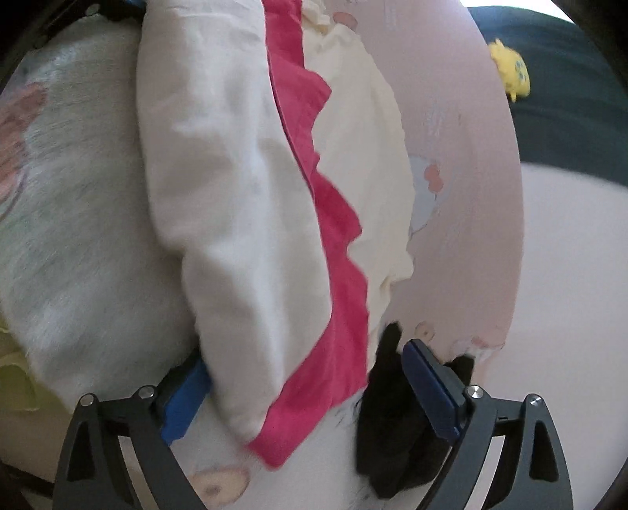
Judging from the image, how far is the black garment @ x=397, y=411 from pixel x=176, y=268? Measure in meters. Pixel x=176, y=268 lies at a distance from the black garment @ x=397, y=411 of about 0.339 meters.
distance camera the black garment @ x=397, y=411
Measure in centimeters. The depth of the black garment @ x=397, y=411 is 28.8 centimeters.
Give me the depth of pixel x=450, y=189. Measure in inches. Looking through the camera, pixel x=450, y=189 is about 16.6 inches away.
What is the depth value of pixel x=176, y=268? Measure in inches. The depth of pixel x=176, y=268 is 3.8 inches.
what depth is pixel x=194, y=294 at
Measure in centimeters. The camera is separated from pixel x=194, y=294 by 8.1 centimeters.
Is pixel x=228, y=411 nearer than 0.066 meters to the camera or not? No.
